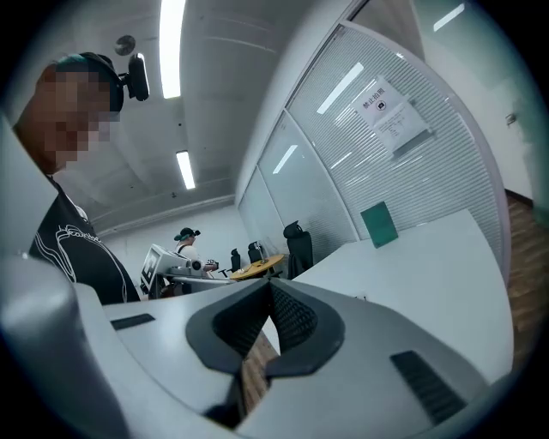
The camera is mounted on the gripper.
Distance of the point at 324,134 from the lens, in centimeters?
Roughly 106cm.
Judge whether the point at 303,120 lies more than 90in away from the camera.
no
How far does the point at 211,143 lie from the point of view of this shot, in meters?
It's about 2.89m away.
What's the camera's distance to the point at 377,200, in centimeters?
Close to 84cm.
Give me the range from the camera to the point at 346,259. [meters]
Its depth is about 0.80m.
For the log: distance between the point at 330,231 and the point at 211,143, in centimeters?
It comes to 339cm.
